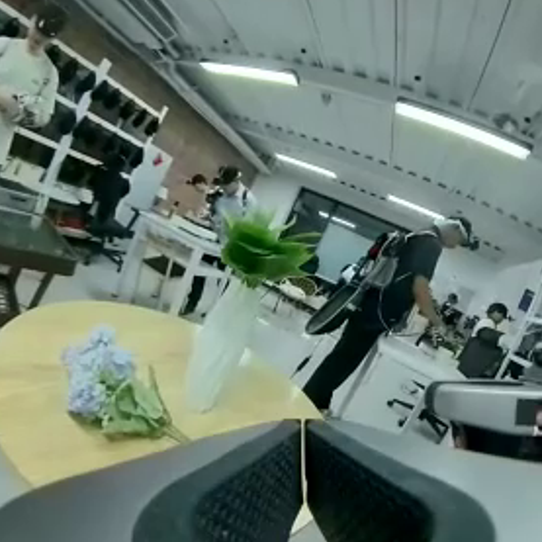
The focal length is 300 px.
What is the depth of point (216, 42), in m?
2.89
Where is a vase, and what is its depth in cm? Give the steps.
Position in the image: (220, 343)
Endpoints: (197, 337), (242, 356)
Span in the image = sqrt((242 - 197)**2 + (356 - 337)**2) = 49 px
Actual span ~ 7.1 cm
Depth = focal length * actual span / span in the image = 300 * 7.1 / 49 = 43.5 cm
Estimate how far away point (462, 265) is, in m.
4.94
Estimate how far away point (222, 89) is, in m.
4.01
